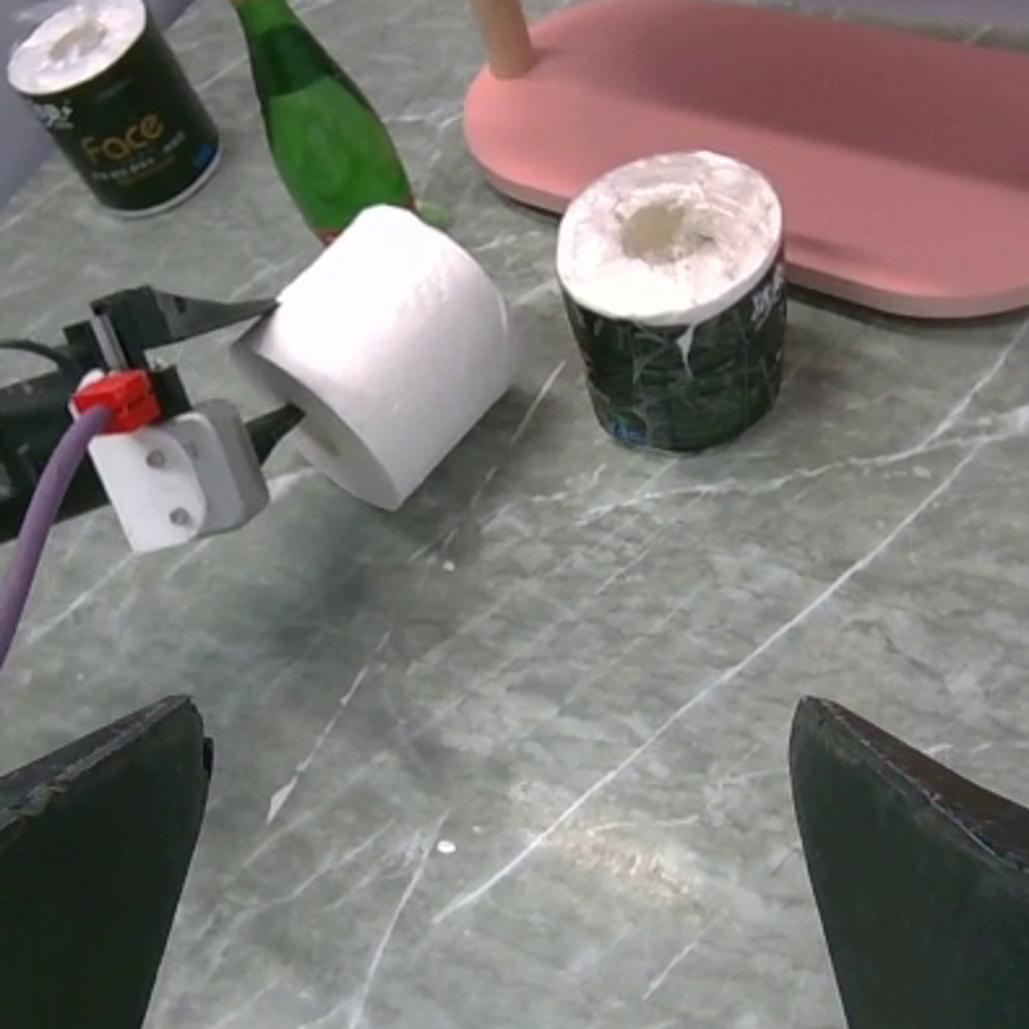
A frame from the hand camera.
Question: To move the green bottle at (329, 139) to the centre of the picture, should it be slid left or right?
Answer: right

Question: Scanning upward from the bottom edge of the image, which of the roll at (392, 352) or the green bottle at (329, 139) do you hit first?
Answer: the roll

